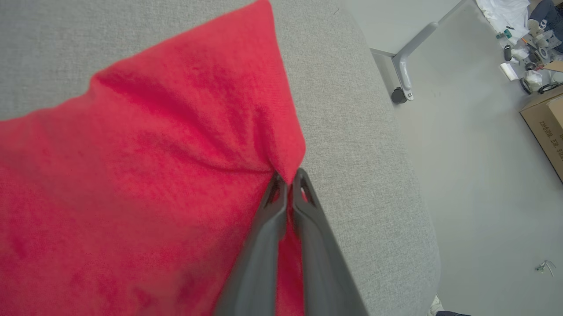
Operator: distance camera the grey floor near <475, 175>
Robot: 106.0 cm
Operator: Does point <489, 14> lie farther from the camera than point <344, 208>?
Robot: yep
Operator: Check whether the distance from the camera to point <360, 259> exceeds 50 cm.
Robot: nope
Operator: From this vantage point, how far off is point <360, 279>?
Robot: 19.8 cm
